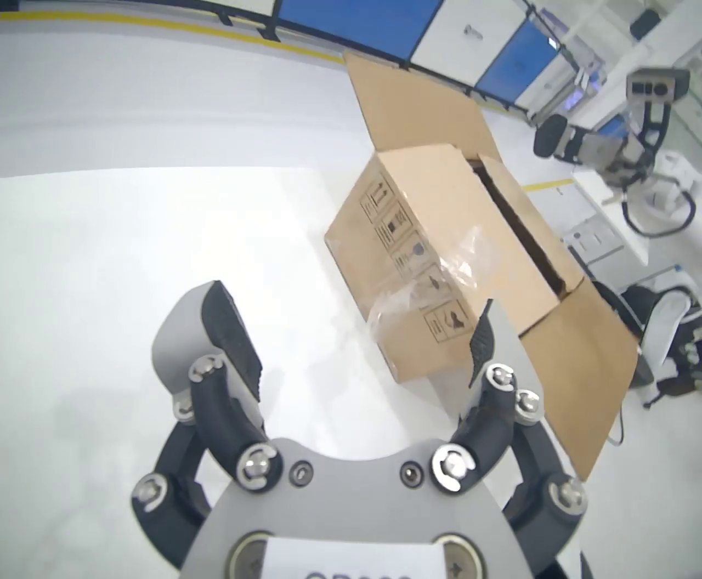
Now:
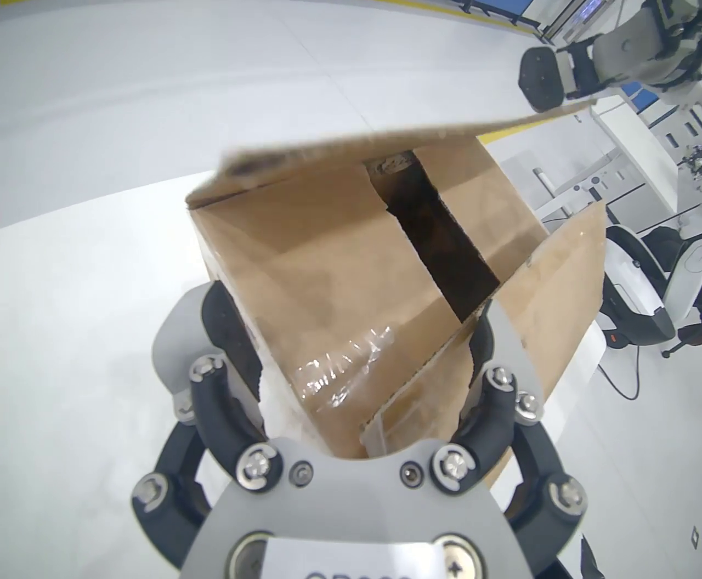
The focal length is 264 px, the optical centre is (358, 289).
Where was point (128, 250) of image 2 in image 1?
[264, 206]
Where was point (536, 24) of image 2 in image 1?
[525, 111]
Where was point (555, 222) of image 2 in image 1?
hidden
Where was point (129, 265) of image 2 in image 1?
[265, 216]
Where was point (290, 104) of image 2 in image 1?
[323, 150]
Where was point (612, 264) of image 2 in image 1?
hidden
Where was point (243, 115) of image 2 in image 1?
[285, 153]
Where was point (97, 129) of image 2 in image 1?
[164, 142]
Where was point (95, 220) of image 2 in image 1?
[243, 183]
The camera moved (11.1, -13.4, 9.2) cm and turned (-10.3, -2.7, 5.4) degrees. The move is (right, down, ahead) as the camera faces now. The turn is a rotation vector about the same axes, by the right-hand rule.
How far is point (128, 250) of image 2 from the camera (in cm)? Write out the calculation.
Match in image 1: (264, 206)
Lens distortion: too large to triangulate
Depth ≈ 26.7 cm
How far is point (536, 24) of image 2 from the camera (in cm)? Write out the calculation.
Match in image 1: (525, 111)
Lens distortion: too large to triangulate
Depth ≈ 331.2 cm
